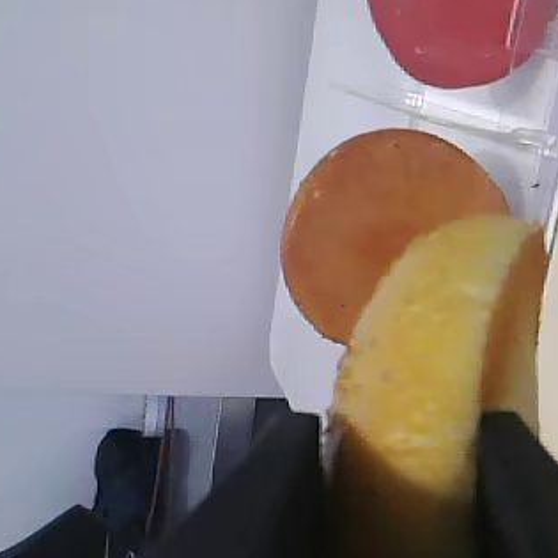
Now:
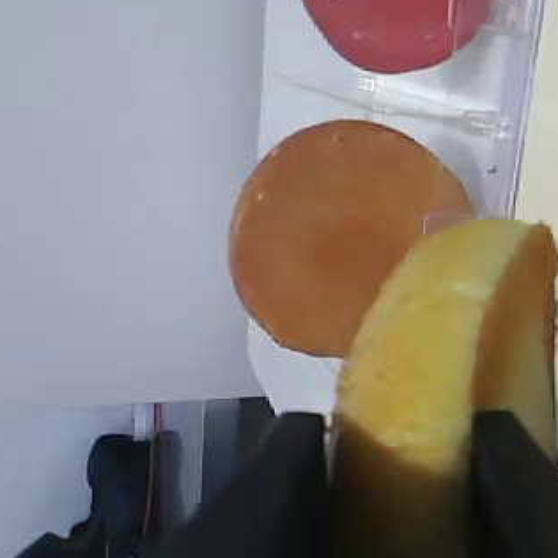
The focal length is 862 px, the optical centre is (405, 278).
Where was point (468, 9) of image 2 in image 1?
[525, 33]
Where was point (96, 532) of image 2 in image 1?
[102, 522]
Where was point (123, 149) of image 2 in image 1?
[166, 147]
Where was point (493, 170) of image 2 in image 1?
[536, 186]
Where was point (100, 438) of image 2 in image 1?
[109, 432]
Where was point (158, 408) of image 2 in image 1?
[171, 403]
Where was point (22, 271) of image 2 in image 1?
[59, 258]
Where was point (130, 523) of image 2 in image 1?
[134, 517]
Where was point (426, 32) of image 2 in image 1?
[485, 52]
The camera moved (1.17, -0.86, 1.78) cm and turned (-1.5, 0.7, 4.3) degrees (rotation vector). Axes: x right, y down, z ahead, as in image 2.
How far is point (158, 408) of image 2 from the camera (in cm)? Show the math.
Same point in image 1: (171, 403)
Lens distortion: small
With the camera's turn undone = (171, 403) rotated by (1.5, -0.7, -4.3) degrees = (170, 398)
Shift in x = 170 - 158 = 12 px
Pixels from centre = 170 - 405 = -235 px
Depth = (focal length * move right - pixels from centre * move ahead) / shift = (862 * 1.17 - (-235) * 1.78) / 12 = (1008.54 - (-418.3)) / 12 = 1426.84 / 12 = 118.9 cm
